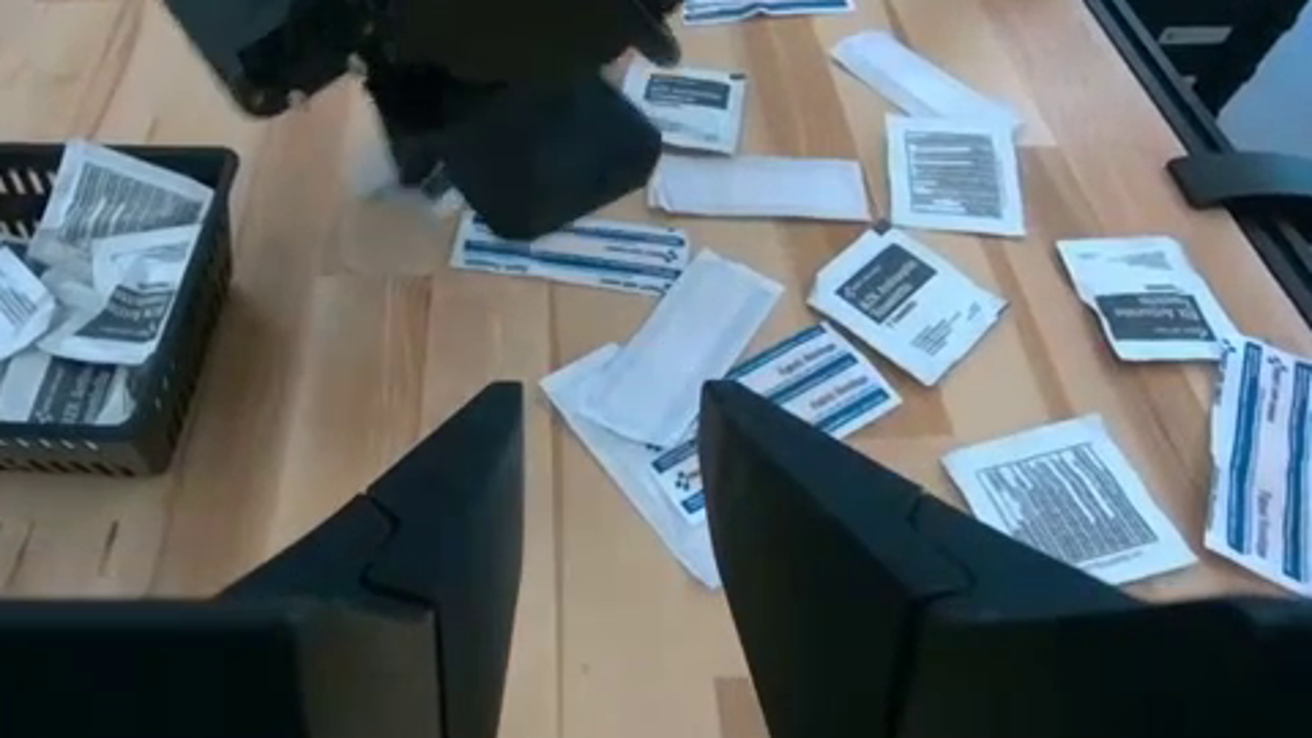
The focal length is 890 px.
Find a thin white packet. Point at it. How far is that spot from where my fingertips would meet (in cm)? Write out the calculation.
Where the fingertips would meet: at (618, 428), depth ≈ 11.0 cm
Thin white packet: at (892, 291), depth ≈ 32.7 cm
Forward = object depth - fingertip depth = 32.7 - 11.0 = 21.7 cm
Right of the fingertips ≈ 12.1 cm
Down from the fingertips ≈ -1.3 cm
Total distance = √(forward² + right² + down²) = √(21.7² + 12.1² + (-1.3)²) = 24.9 cm
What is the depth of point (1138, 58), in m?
0.41
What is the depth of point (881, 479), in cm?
7.8
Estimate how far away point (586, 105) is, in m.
0.28
